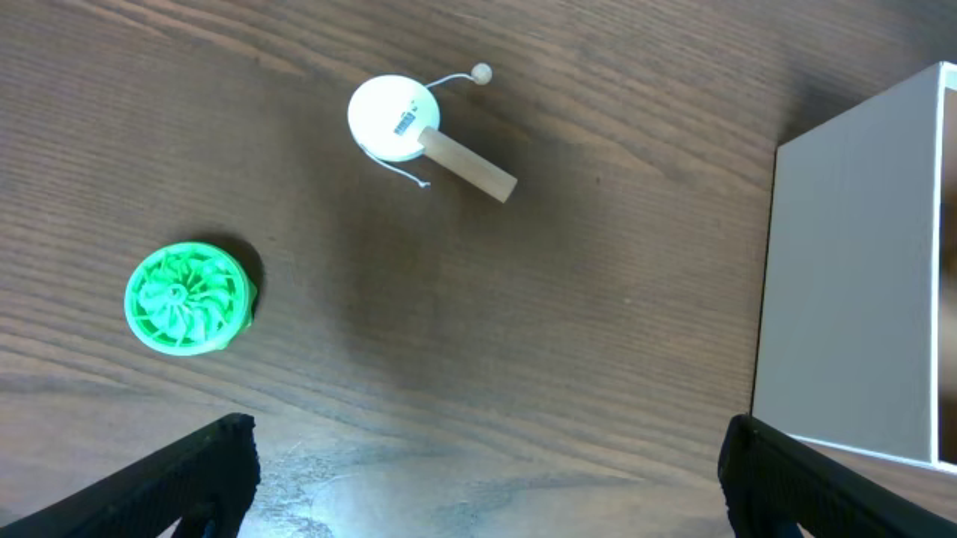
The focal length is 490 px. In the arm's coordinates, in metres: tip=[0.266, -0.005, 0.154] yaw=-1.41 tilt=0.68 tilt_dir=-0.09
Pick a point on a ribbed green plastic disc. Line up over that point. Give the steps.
Ribbed green plastic disc: pixel (190, 290)
Going straight down, the gripper lands at: (414, 396)
Error right in the image ~ -0.105 m
Error up in the image ~ 0.046 m
Image right, in the arm's axes = (cos(yaw), sin(yaw)) = (cos(-1.41), sin(-1.41)) = (0.160, -0.987)
Image up, in the arm's axes = (-sin(yaw), cos(yaw)) = (0.987, 0.160)
Move = error right * image right + error up * image up = -0.105 * (0.160, -0.987) + 0.046 * (0.987, 0.160) = (0.029, 0.111) m
New position = tip + move = (0.266, -0.005) + (0.029, 0.111) = (0.295, 0.106) m
Distance to move = sqrt(0.029**2 + 0.111**2) = 0.115 m
Lined up before moving (within 0.02 m)? 0.115 >= 0.02, so no
